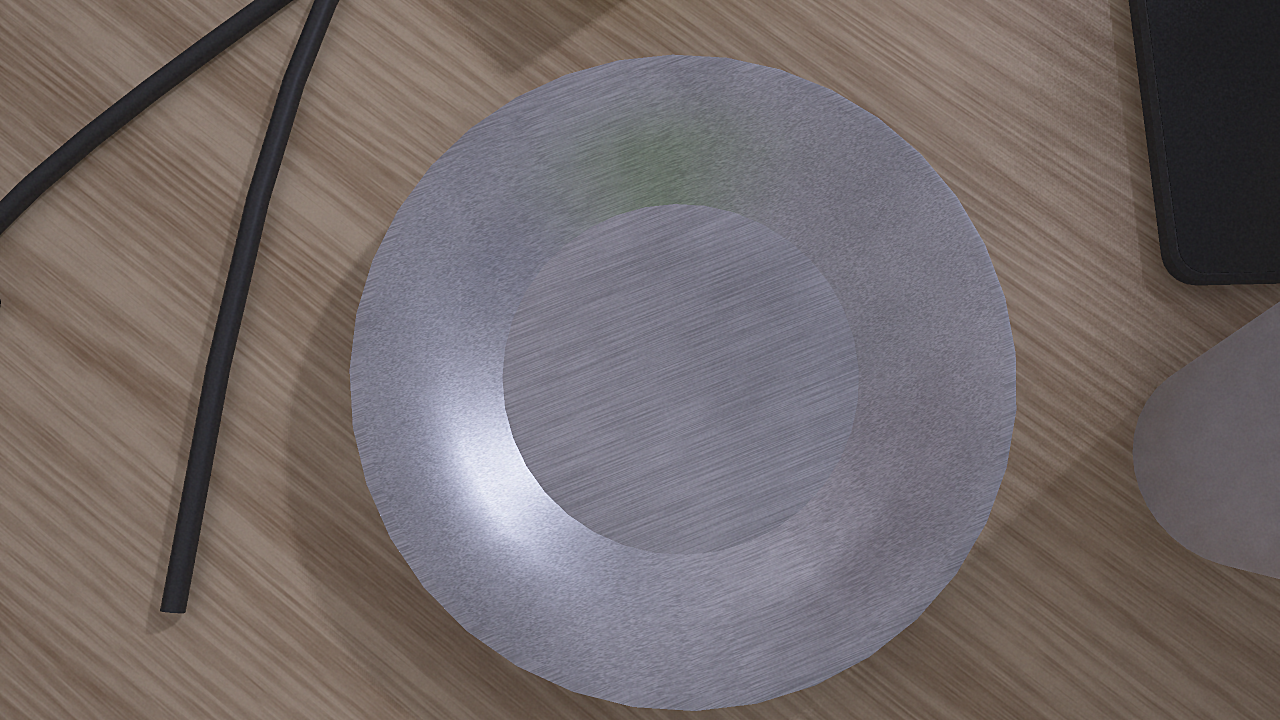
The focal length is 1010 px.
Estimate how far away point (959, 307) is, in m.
0.29
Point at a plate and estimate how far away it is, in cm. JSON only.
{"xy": [683, 382], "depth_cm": 30.1}
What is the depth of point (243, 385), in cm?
30.6
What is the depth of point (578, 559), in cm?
28.8
